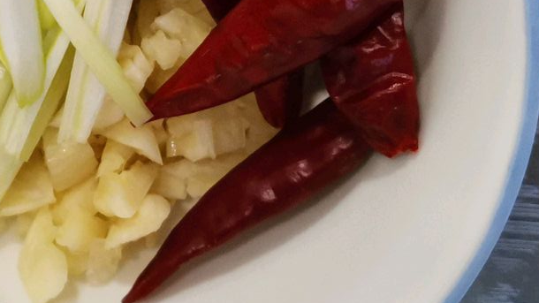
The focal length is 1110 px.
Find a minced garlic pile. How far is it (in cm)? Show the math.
Pixel: (125, 158)
Edges: (30, 299), (213, 24)
Size in the image = √((213 − 30)² + (299 − 24)²) = 330 px
Physical size ≈ 6.2 cm
Depth = focal length × physical size / size in the image = 1110 × 6.2 / 330 = 20.9 cm
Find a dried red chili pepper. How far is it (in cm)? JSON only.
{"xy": [386, 45], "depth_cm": 19.1}
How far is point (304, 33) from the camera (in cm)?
18.9
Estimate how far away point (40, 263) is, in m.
0.205
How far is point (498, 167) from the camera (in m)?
0.178
